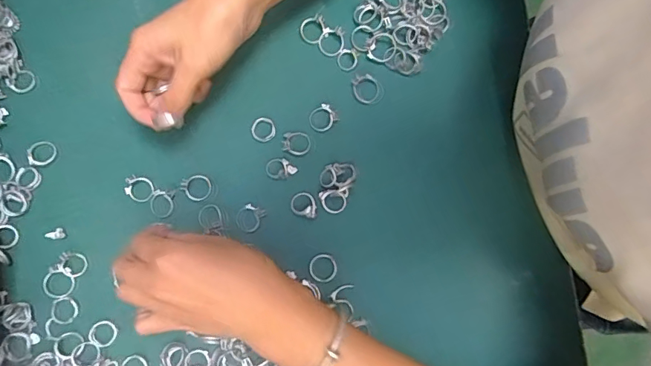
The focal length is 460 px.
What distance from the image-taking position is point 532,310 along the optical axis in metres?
0.354

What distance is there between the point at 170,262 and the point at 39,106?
0.727 feet

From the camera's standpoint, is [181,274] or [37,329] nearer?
[181,274]

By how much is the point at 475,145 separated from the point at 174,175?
24.7cm

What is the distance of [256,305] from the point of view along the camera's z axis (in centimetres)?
28.4

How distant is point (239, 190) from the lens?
1.228ft

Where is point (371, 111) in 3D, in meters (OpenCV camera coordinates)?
(0.038, -0.060, 0.382)

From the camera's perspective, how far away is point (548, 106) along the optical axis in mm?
275

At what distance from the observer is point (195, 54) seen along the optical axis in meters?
0.302

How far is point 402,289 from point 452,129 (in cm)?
13.5

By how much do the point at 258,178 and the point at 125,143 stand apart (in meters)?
0.120

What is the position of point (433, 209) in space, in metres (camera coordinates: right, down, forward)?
(0.087, 0.021, 0.366)

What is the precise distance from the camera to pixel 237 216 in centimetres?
37.0

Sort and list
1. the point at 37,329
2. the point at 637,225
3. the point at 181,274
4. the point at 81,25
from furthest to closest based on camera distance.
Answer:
the point at 81,25 > the point at 37,329 > the point at 181,274 > the point at 637,225

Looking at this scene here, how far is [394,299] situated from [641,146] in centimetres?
20.2

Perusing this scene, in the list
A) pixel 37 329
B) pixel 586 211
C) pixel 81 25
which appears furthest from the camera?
pixel 81 25

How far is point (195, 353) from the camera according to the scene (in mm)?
355

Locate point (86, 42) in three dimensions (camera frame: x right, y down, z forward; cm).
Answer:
(-21.3, -12.5, 40.6)

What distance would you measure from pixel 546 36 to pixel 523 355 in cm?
23.4

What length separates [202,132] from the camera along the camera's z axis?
1.264ft

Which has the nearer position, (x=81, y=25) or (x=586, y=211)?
(x=586, y=211)

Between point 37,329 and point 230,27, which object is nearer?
point 230,27

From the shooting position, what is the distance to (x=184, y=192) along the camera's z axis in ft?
1.229
